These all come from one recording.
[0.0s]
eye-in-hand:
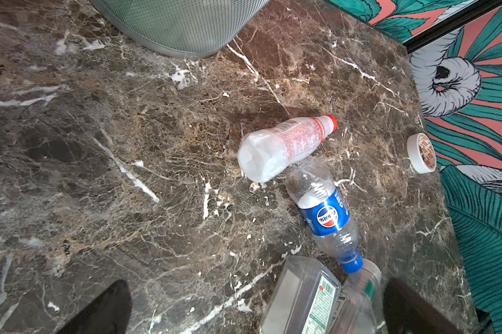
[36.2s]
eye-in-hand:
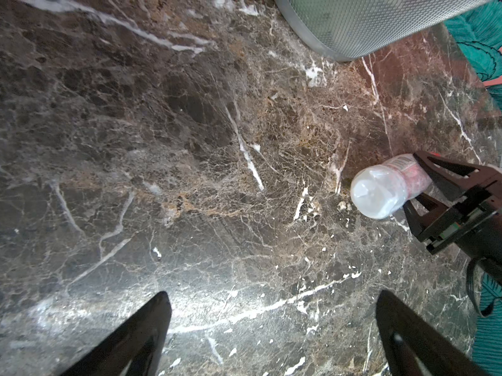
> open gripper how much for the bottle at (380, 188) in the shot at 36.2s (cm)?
Approximately 5.3 cm
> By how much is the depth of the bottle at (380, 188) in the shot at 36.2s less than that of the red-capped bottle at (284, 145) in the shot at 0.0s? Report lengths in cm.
7.7 cm
